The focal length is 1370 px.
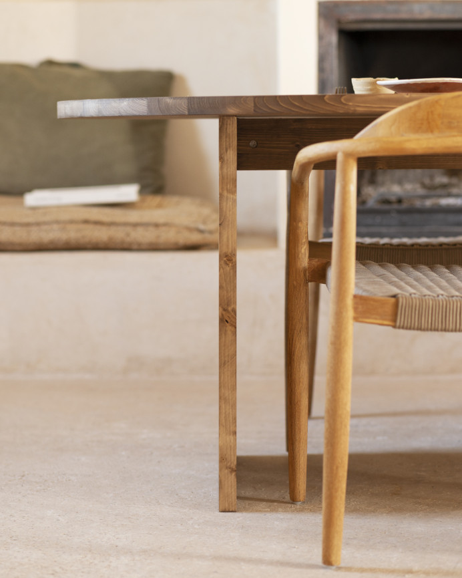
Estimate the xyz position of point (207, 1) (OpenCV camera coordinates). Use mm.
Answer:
(-84, -1042, 4977)

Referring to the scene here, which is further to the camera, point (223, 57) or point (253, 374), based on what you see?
point (223, 57)

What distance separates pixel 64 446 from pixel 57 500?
55 centimetres

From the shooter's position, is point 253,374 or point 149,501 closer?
point 149,501

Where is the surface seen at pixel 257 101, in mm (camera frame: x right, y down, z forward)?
(39, -275, 2017)

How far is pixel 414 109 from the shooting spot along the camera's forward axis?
1650 mm

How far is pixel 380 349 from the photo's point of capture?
394cm

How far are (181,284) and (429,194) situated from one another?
0.99 m

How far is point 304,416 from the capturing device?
7.37ft

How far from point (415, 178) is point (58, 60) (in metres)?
1.38

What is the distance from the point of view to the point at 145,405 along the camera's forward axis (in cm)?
341

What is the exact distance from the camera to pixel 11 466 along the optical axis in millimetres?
2597

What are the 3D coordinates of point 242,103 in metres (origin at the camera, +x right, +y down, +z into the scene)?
(0.02, -0.27, 2.02)

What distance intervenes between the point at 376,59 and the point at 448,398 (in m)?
1.51

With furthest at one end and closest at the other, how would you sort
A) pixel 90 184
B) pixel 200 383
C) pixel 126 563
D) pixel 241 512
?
pixel 90 184 → pixel 200 383 → pixel 241 512 → pixel 126 563

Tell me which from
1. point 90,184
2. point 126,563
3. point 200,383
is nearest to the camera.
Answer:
point 126,563

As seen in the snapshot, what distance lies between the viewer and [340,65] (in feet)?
14.0

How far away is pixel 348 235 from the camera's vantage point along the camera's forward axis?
1.77 m

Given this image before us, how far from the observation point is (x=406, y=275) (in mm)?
2045

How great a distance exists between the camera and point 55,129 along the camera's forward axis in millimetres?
4633

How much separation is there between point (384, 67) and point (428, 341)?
3.74 ft

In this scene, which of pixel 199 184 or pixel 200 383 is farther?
pixel 199 184

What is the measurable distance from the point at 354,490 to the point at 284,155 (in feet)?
1.97
